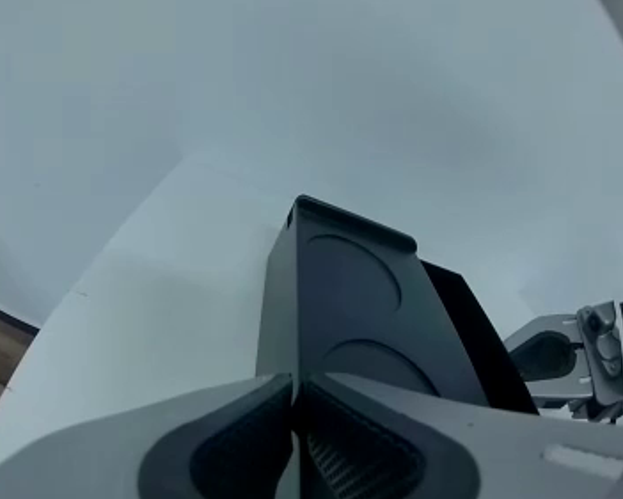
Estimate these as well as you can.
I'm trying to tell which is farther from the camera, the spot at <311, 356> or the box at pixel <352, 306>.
Farther: the box at pixel <352, 306>
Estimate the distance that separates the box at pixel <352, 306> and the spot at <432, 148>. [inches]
Close to 12.2 inches.
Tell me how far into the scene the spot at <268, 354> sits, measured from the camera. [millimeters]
Roughly 158 millimeters from the viewpoint.
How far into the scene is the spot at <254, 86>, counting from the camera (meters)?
About 0.303 meters.
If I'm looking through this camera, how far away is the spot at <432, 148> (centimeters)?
36.2 centimeters.
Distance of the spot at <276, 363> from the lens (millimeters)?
Looks like 144 millimeters.
